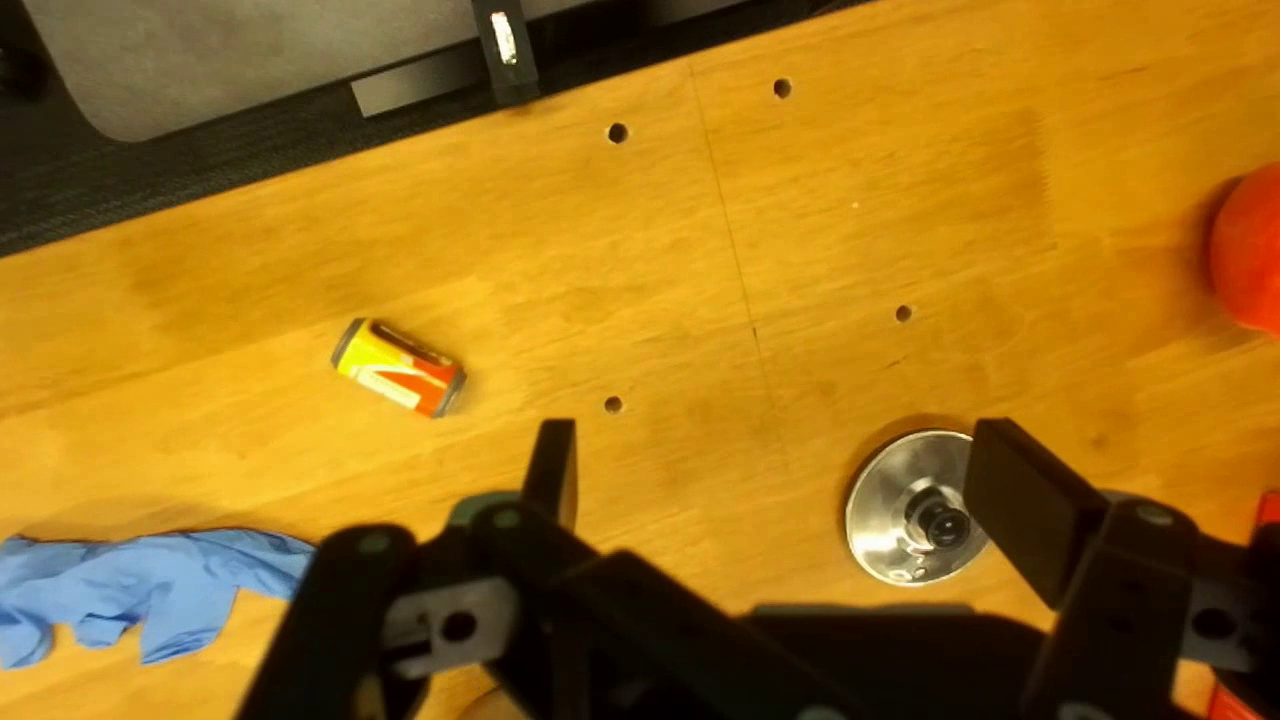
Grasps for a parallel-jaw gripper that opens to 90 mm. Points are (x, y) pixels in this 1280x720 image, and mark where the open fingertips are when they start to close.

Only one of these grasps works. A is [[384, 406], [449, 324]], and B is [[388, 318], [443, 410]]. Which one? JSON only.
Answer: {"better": "A", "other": "finger_hits_object"}

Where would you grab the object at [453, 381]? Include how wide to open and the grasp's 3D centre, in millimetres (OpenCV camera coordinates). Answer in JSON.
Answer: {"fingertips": [[382, 402], [429, 320]], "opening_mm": 47, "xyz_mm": [-113, -1, 351]}

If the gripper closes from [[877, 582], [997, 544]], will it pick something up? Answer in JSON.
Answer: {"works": false, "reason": "misses"}

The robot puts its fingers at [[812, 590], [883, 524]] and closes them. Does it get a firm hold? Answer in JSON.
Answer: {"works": false, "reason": "misses"}

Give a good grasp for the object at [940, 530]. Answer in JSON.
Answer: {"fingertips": [[898, 549], [966, 478]]}

